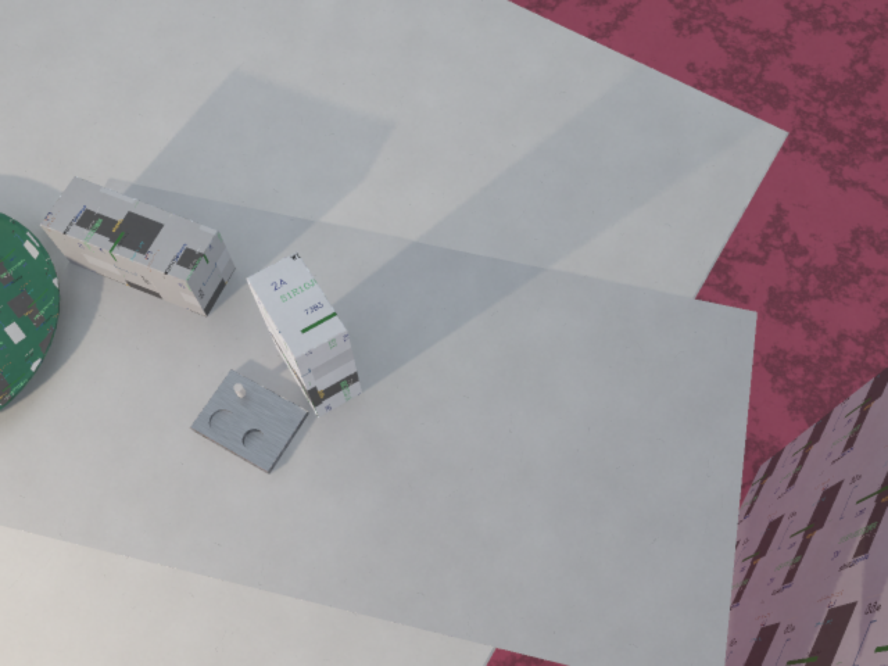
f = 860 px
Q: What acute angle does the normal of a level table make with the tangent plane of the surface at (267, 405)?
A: About 90°
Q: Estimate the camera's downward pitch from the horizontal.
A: About 66°
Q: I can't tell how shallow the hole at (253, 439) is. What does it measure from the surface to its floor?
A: About 0.7 cm
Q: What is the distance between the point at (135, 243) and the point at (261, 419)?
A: About 17.7 cm
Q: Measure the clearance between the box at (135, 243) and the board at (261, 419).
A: About 5.8 cm
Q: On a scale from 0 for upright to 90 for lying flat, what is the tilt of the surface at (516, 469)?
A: About 90°
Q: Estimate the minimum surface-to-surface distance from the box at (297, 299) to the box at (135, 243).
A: About 6.9 cm
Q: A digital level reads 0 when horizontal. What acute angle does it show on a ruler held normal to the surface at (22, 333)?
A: About 88°
